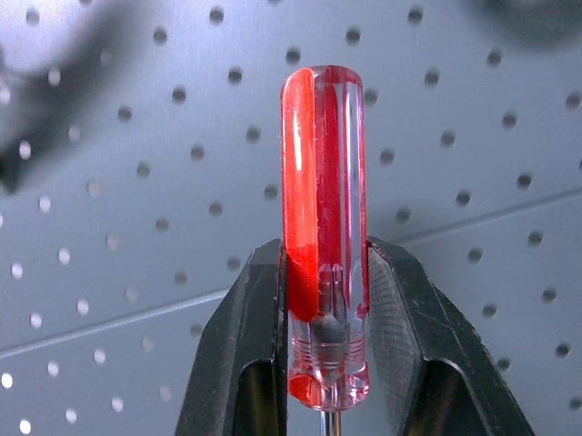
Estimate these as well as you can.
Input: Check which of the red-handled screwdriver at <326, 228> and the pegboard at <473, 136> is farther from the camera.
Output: The farther one is the pegboard.
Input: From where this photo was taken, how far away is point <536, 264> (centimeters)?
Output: 15.1 cm from the camera.
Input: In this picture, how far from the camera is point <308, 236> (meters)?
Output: Roughly 0.086 m from the viewpoint.
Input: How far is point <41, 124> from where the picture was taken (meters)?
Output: Maybe 0.150 m.
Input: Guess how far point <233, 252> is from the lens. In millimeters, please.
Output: 152 mm or so.
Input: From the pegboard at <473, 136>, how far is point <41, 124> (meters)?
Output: 0.181 m
